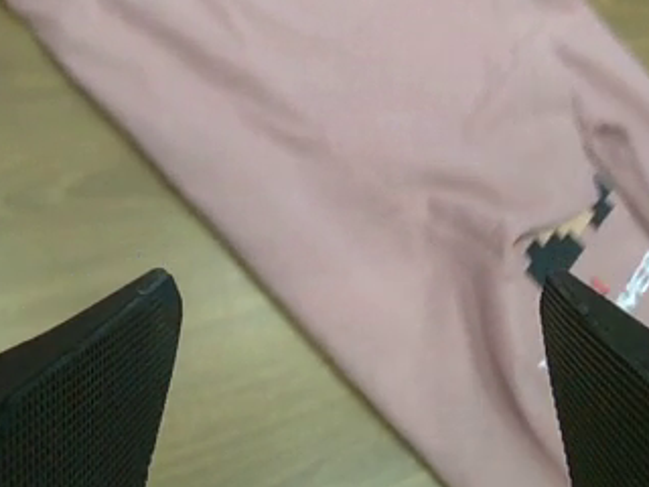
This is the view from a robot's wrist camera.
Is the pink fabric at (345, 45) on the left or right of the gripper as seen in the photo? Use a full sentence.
The side of the gripper that the pink fabric at (345, 45) is on is the left.
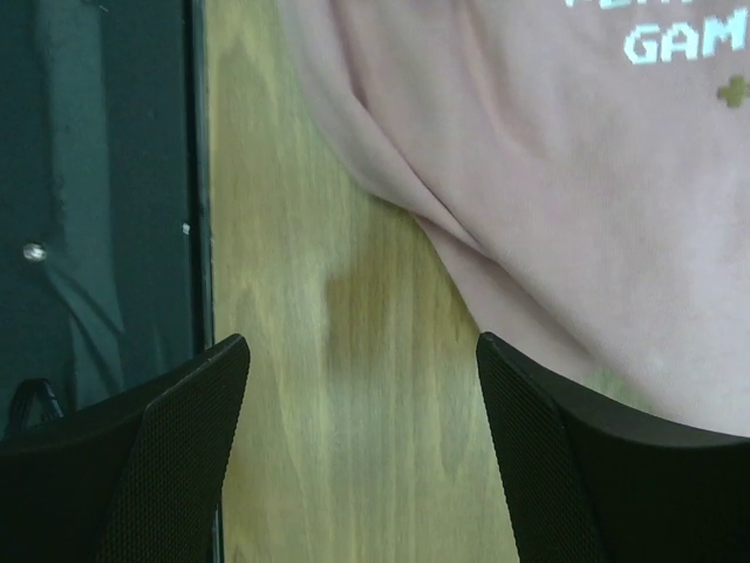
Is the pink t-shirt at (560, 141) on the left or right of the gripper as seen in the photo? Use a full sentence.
The side of the gripper that the pink t-shirt at (560, 141) is on is the right.
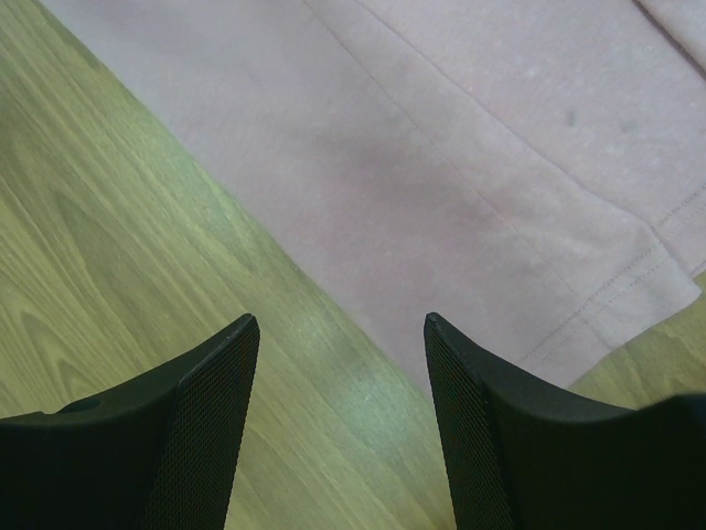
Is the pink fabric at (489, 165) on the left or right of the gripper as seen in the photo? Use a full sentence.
The side of the gripper that the pink fabric at (489, 165) is on is the right.
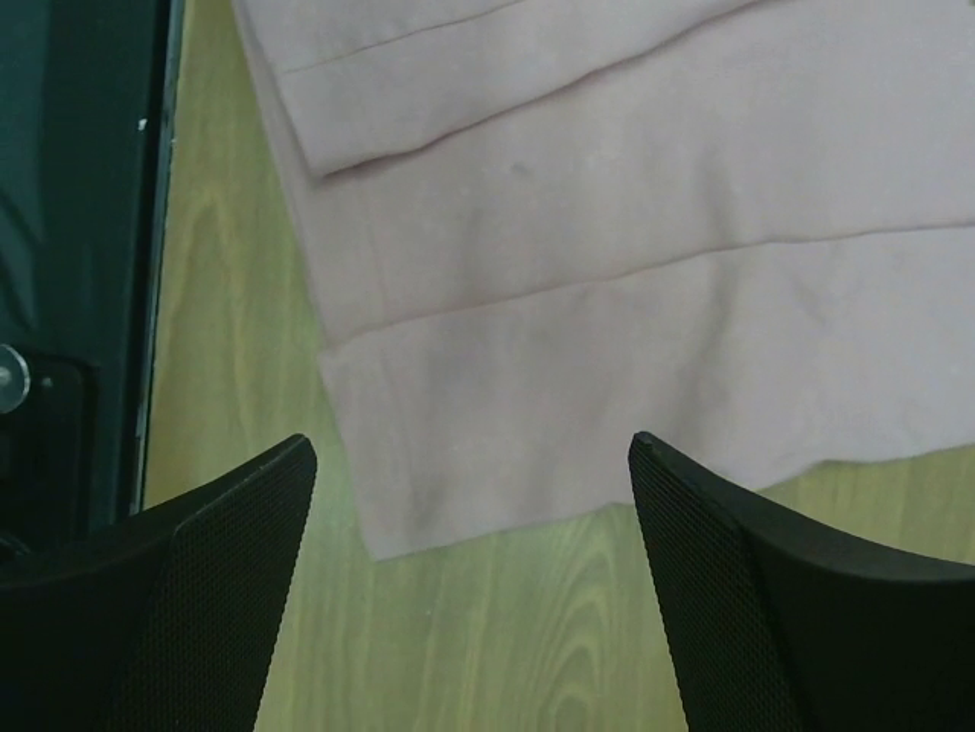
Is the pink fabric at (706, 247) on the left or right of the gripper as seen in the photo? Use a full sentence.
The side of the gripper that the pink fabric at (706, 247) is on is the right.
